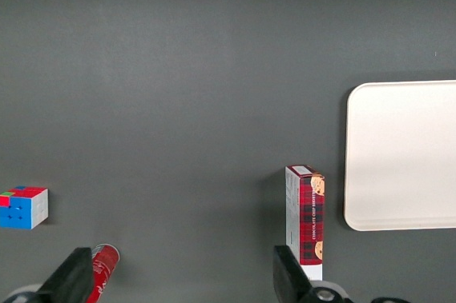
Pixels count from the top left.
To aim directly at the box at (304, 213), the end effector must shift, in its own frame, down.
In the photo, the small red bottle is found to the left of the gripper.
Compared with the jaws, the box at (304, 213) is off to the right.
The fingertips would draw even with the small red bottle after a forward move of 12.2 inches.
